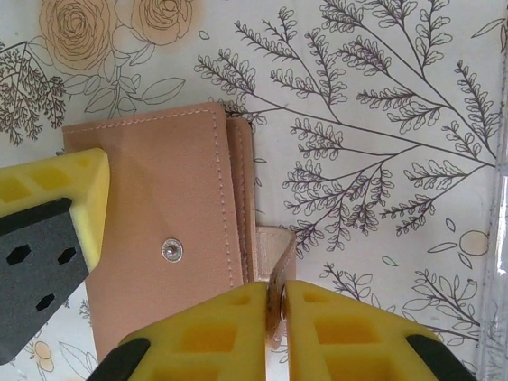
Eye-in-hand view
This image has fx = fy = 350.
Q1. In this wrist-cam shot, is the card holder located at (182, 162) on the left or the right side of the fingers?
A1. left

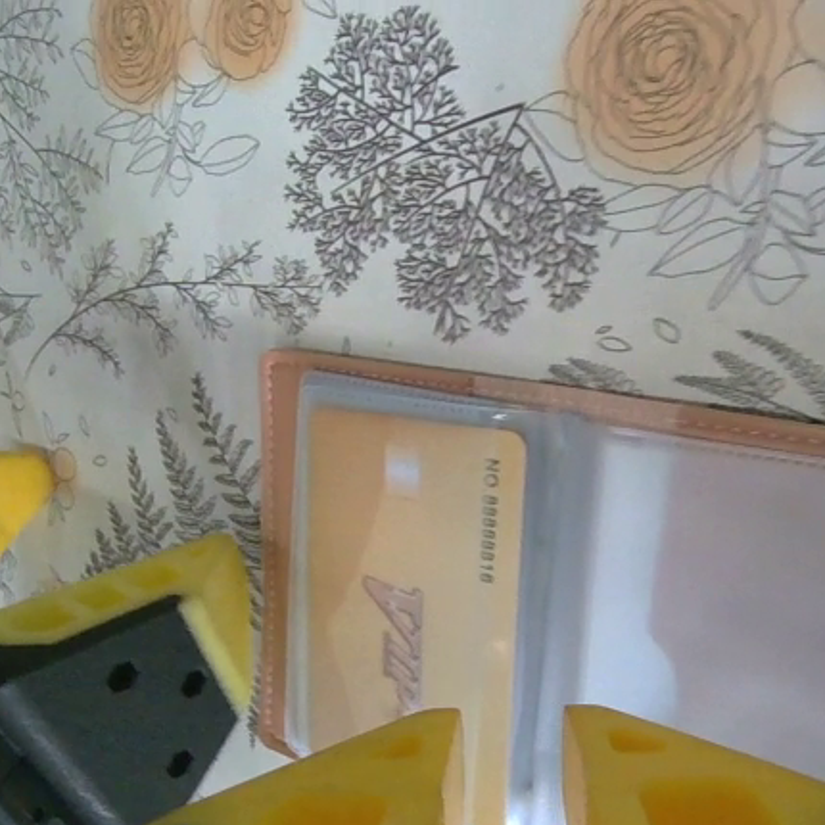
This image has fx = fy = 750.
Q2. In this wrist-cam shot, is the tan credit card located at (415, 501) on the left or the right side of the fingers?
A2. left

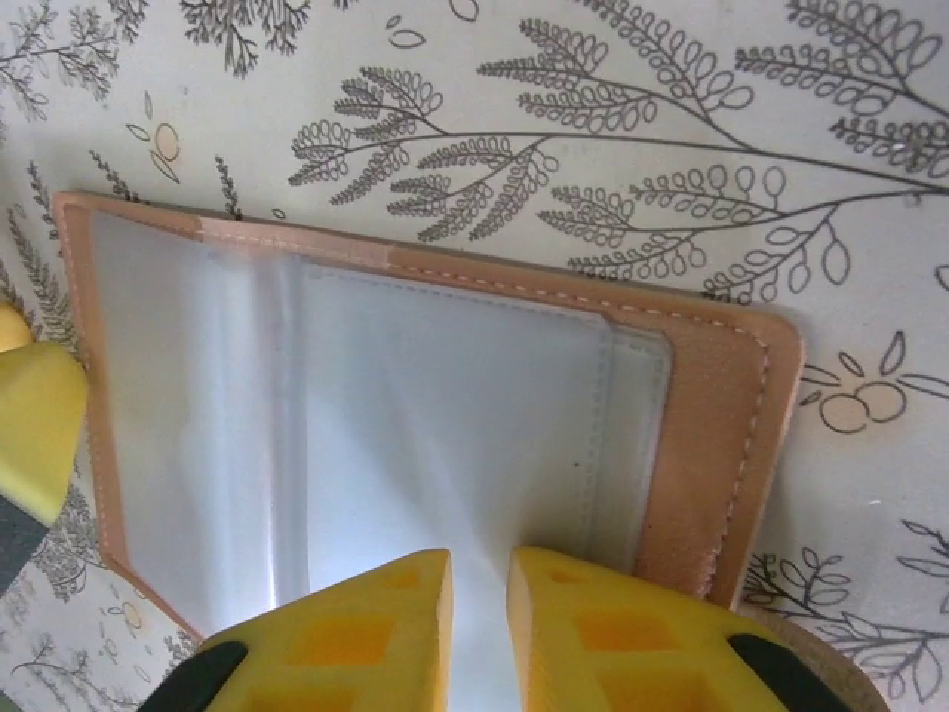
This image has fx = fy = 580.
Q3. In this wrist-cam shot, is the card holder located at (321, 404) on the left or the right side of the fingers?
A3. left

